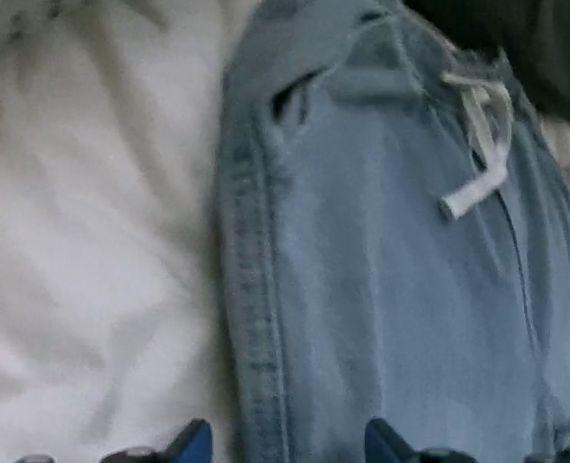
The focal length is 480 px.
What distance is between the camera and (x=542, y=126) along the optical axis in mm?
502

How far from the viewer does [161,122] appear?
0.614 ft

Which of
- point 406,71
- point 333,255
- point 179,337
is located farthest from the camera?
point 406,71

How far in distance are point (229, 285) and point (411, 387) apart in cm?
11.2

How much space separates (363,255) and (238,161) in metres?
0.077

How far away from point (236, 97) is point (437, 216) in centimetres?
14.6

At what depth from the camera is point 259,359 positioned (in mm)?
165

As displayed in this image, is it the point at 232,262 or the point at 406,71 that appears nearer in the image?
the point at 232,262

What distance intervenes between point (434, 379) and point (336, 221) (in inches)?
3.99

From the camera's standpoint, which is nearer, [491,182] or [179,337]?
[179,337]

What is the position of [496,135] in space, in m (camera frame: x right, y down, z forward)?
(0.163, -0.079, 0.334)

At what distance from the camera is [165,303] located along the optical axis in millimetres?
160

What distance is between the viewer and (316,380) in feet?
0.563

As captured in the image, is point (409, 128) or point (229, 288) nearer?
point (229, 288)

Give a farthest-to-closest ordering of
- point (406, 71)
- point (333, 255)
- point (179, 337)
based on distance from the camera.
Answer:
1. point (406, 71)
2. point (333, 255)
3. point (179, 337)

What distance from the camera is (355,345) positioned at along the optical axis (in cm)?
19.6

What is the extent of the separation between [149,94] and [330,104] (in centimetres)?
10.1

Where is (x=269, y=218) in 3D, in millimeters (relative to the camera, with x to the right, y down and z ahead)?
(-6, -5, 176)

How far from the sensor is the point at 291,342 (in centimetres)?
16.9

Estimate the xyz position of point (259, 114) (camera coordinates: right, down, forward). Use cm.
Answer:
(-1.1, -4.9, 19.0)

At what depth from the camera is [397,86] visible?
27.6cm

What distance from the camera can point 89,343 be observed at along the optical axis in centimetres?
13.8

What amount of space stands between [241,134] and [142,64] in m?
0.056
